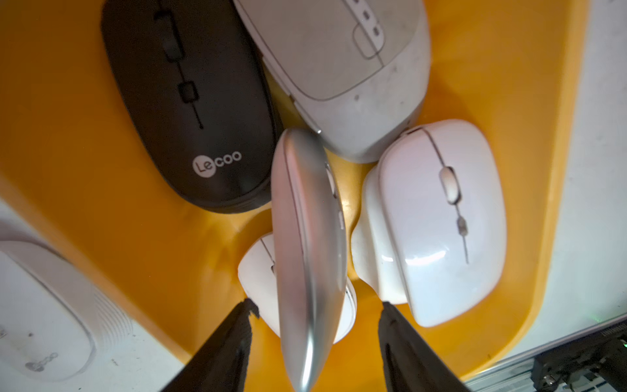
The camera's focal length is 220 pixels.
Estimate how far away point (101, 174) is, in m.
0.080
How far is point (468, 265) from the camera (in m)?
0.107
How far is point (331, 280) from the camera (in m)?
0.090
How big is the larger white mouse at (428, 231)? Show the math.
Actual span: about 9.9 cm
Edge pixels: (418, 127), (438, 325)
Span in pixels = sqrt((438 - 418)^2 + (325 - 127)^2) = 199 px
